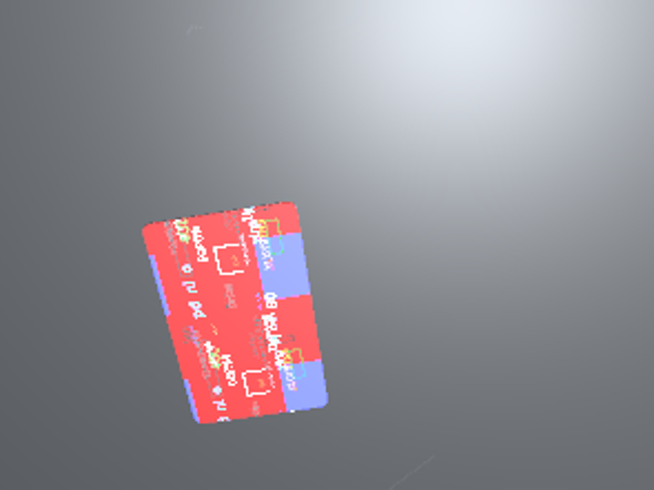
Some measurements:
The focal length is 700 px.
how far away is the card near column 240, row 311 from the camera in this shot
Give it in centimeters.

25.6 centimeters.

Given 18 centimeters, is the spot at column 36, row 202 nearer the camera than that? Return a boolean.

False

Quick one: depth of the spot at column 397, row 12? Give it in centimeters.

22.3 centimeters.

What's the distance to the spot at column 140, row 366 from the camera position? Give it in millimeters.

263 millimeters.

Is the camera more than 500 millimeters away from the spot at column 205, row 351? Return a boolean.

False

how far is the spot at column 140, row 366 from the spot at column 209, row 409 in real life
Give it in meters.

0.032 meters.

